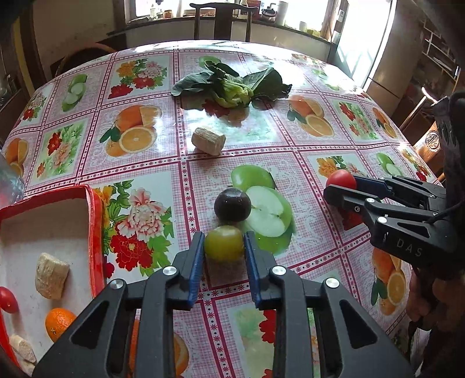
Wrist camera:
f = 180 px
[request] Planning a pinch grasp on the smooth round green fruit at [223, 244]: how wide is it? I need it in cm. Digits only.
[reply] 2.5
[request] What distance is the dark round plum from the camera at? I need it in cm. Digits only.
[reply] 12.7
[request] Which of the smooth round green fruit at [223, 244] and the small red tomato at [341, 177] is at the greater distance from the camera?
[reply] small red tomato
